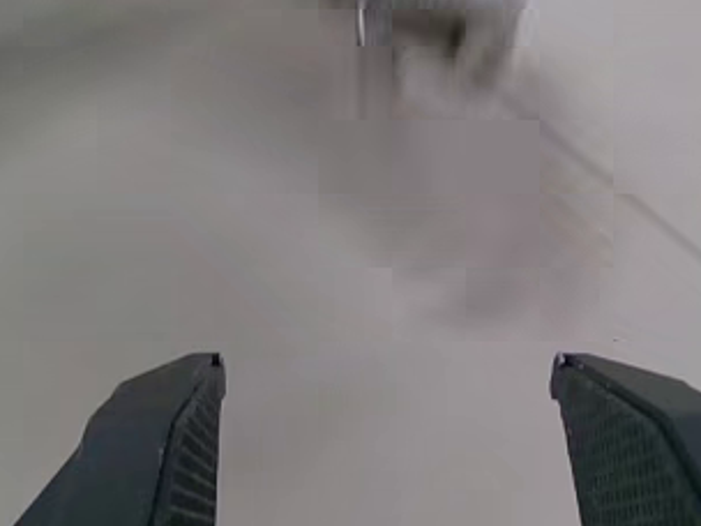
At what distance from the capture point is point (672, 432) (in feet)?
0.246

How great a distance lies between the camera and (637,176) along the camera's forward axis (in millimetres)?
288

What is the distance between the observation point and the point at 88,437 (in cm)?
7.5

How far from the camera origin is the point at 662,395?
0.084 metres

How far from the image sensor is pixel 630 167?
0.290m

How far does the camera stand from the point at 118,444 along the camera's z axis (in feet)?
0.240

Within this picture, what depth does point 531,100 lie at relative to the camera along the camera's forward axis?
0.298 m

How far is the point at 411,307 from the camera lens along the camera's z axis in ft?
0.735

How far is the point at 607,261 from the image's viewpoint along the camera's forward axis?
26.0cm
